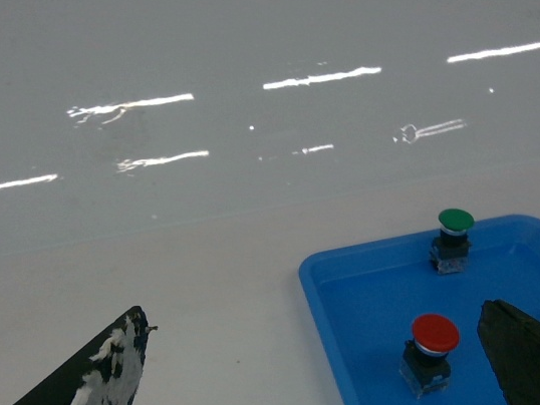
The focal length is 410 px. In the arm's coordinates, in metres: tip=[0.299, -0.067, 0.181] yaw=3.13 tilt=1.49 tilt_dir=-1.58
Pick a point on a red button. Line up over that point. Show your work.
Red button: pixel (432, 343)
Going straight down, the gripper lands: below the image
Error right in the image: about 0.099 m
Error up in the image: about 0.143 m
Image right, in the arm's axes = (cos(yaw), sin(yaw)) = (cos(3.13), sin(3.13)) = (-1.000, 0.012)
Image up, in the arm's axes = (-sin(yaw), cos(yaw)) = (-0.012, -1.000)
Move = error right * image right + error up * image up = 0.099 * (-1.000, 0.012) + 0.143 * (-0.012, -1.000) = (-0.101, -0.142) m
Goal = tip + move = (0.299, -0.067) + (-0.101, -0.142) = (0.198, -0.209) m
Length of the move = sqrt((-0.101)^2 + (-0.142)^2) = 0.174 m
Lined up before moving (within 0.02 m)? 0.174 >= 0.02, so no
